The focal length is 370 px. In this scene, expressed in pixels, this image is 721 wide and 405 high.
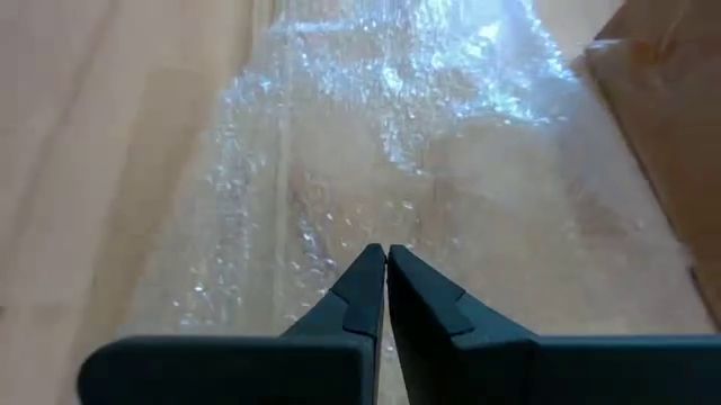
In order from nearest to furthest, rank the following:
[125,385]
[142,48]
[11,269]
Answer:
1. [125,385]
2. [11,269]
3. [142,48]

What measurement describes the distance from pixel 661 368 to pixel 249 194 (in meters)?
0.17

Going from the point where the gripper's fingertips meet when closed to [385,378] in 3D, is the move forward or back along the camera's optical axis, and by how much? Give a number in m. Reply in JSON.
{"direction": "forward", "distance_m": 0.048}

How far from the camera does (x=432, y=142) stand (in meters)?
0.21

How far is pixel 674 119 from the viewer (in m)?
0.24

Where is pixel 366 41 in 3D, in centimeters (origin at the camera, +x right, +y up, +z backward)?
(0.4, 10.6, -23.6)

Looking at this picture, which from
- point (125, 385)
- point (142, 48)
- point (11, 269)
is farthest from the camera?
point (142, 48)

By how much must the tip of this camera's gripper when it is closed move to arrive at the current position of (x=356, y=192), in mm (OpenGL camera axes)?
(-13, 24, -78)

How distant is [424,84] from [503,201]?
0.09 meters

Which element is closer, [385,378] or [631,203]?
[385,378]

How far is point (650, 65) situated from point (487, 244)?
18.5 centimetres

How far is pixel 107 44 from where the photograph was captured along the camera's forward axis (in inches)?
7.93

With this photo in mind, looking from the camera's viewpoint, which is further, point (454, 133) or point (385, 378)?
point (454, 133)

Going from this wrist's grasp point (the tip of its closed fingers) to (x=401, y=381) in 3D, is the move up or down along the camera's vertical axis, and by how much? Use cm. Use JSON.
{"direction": "down", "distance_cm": 5.9}

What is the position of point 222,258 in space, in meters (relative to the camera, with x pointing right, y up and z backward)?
(-0.063, -0.025, -0.165)

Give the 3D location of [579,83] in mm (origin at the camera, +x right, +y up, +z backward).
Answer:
(157, 86, -259)

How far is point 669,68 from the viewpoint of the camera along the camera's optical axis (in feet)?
0.79

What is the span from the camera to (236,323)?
0.15m

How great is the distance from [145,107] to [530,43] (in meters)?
0.26

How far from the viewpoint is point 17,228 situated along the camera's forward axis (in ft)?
0.51

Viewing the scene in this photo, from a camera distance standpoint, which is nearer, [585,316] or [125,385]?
[125,385]

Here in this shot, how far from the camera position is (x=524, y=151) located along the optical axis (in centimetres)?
22.3

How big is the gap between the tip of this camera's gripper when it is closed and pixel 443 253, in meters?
0.08

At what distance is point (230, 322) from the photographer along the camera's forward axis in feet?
0.51

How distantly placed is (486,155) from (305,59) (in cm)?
12.3

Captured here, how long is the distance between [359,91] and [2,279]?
0.612 ft

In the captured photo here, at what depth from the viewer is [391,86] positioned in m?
0.22
